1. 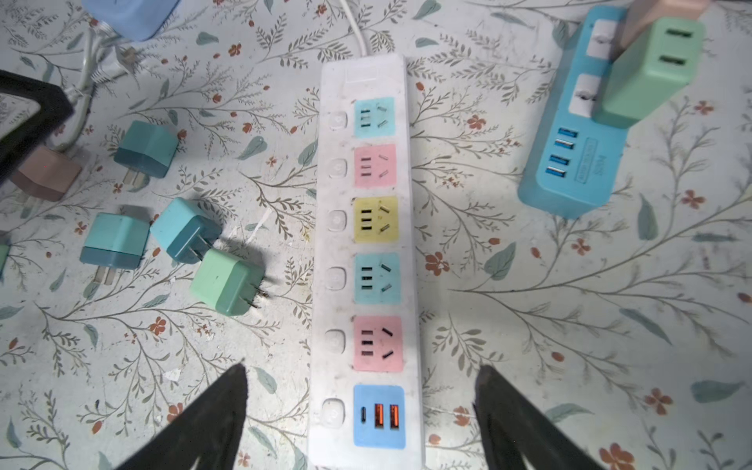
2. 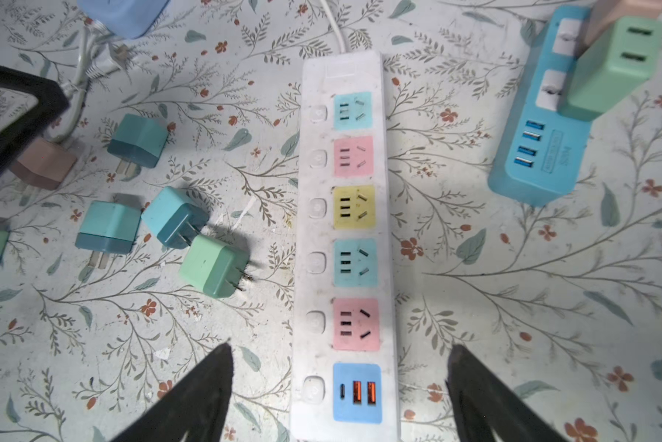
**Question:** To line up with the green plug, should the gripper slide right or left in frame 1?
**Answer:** left

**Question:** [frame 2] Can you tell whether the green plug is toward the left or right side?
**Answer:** left

